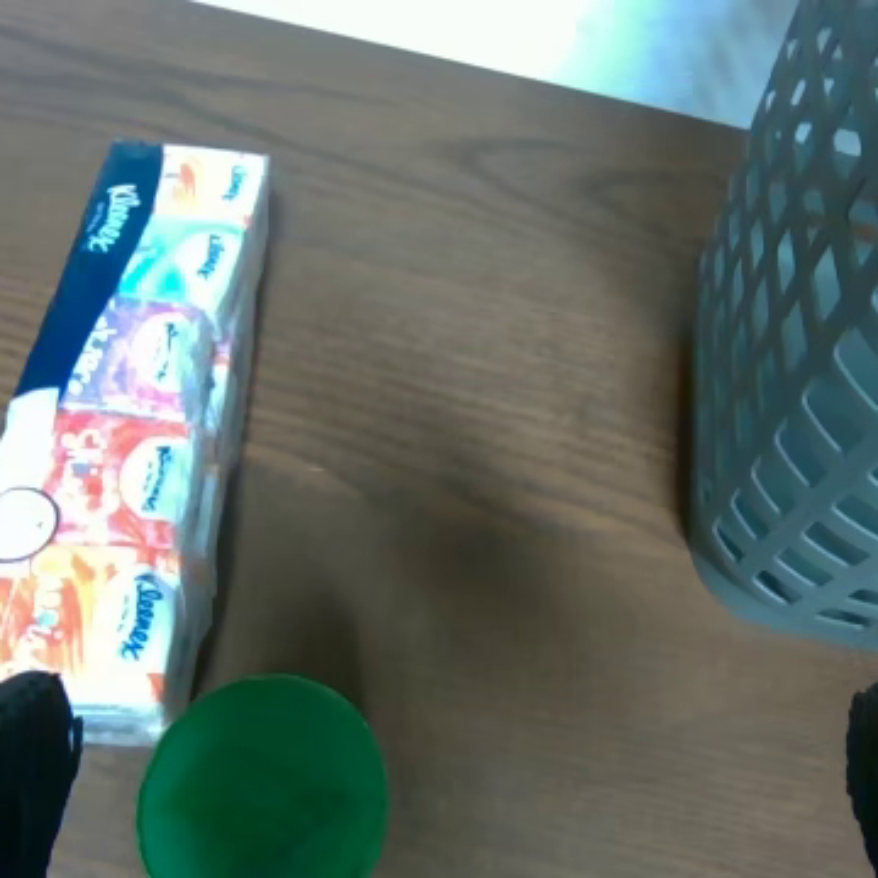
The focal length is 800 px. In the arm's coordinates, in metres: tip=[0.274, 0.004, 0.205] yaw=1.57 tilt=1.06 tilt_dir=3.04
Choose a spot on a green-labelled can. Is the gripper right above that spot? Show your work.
Green-labelled can: at (267, 779)
Where the gripper would land: (372, 855)
Error right in the image ≈ -0.029 m
Error up in the image ≈ 0.018 m
Image right, in the arm's axes = (cos(yaw), sin(yaw)) = (cos(1.57), sin(1.57)) = (0.001, 1.000)
Image up, in the arm's axes = (-sin(yaw), cos(yaw)) = (-1.000, 0.001)
Move = error right × image right + error up × image up = -0.029 × (0.001, 1.000) + 0.018 × (-1.000, 0.001) = (-0.018, -0.029) m
New position = tip + move = (0.274, 0.004) + (-0.018, -0.029) = (0.256, -0.025) m
Length of the move = √((-0.018)² + (-0.029)²) = 0.034 m
Lined up (within 0.02 m)? 0.034 ≥ 0.02, so no
